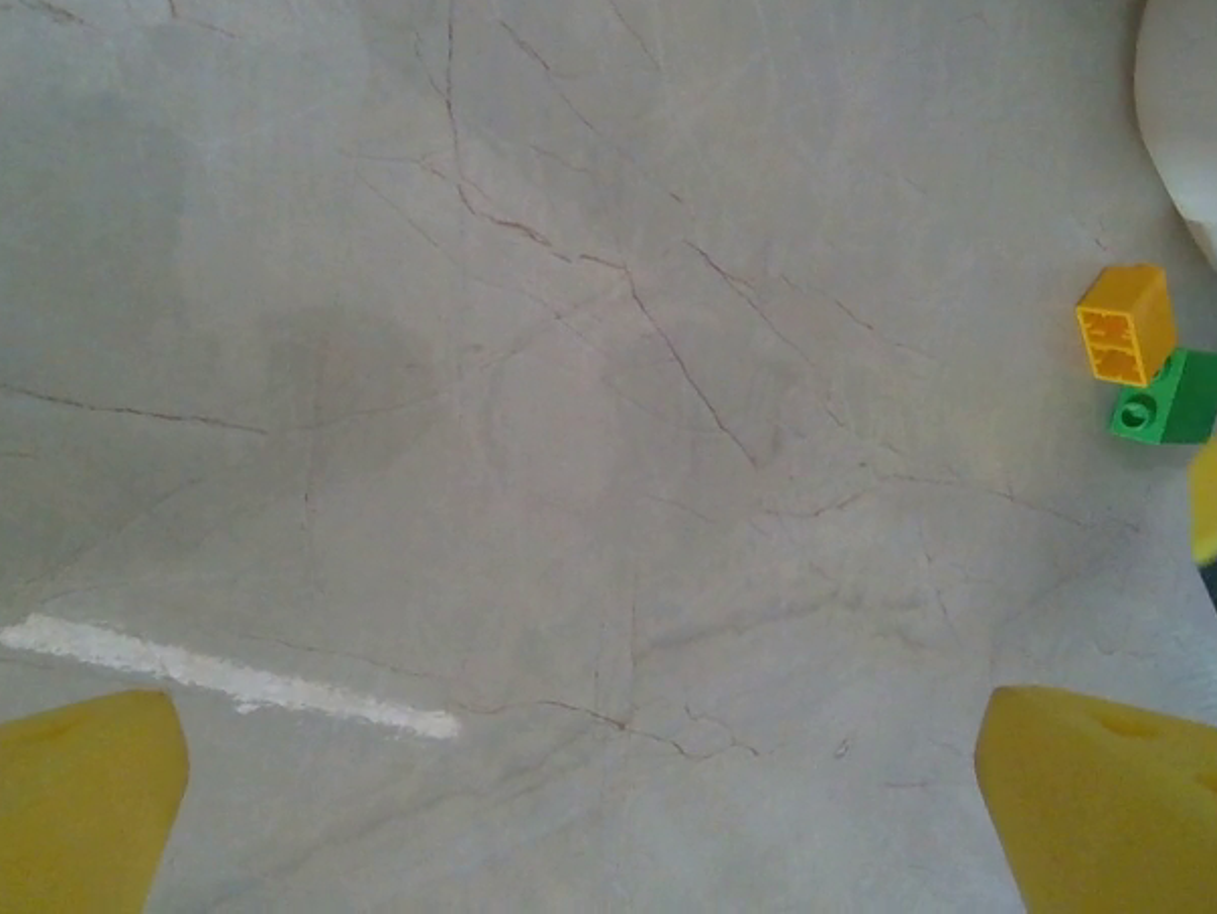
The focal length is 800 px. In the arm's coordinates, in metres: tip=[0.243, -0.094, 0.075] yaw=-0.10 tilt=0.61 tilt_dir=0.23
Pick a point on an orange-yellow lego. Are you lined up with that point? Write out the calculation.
Orange-yellow lego: at (1125, 308)
Spot straight below the gripper: (392, 557)
Gap right in the picture ≈ 0.216 m
Gap up in the picture ≈ 0.032 m
Picture right, in the arm's axes = (cos(yaw), sin(yaw)) = (cos(-0.10), sin(-0.10)) = (0.995, -0.100)
Picture up, in the arm's axes = (-sin(yaw), cos(yaw)) = (0.100, 0.995)
Move = gap right · picture right + gap up · picture up = 0.216 · (0.995, -0.100) + 0.032 · (0.100, 0.995) = (0.218, 0.010) m
New position = tip + move = (0.243, -0.094) + (0.218, 0.010) = (0.461, -0.084) m
Distance to move = √(0.218² + 0.010²) = 0.218 m
Lined up (within 0.02 m)? 0.218 ≥ 0.02, so no
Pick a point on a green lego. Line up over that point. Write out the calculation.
Green lego: at (1175, 409)
Spot straight below the gripper: (392, 557)
Gap right in the picture ≈ 0.256 m
Gap up in the picture ≈ -0.003 m
Picture right, in the arm's axes = (cos(yaw), sin(yaw)) = (cos(-0.10), sin(-0.10)) = (0.995, -0.100)
Picture up, in the arm's axes = (-sin(yaw), cos(yaw)) = (0.100, 0.995)
Move = gap right · picture right + gap up · picture up = 0.256 · (0.995, -0.100) + (-0.003) · (0.100, 0.995) = (0.254, -0.029) m
New position = tip + move = (0.243, -0.094) + (0.254, -0.029) = (0.497, -0.123) m
Distance to move = √(0.254² + (-0.029)²) = 0.256 m
Lined up before the move (within 0.02 m)? 0.256 ≥ 0.02, so no
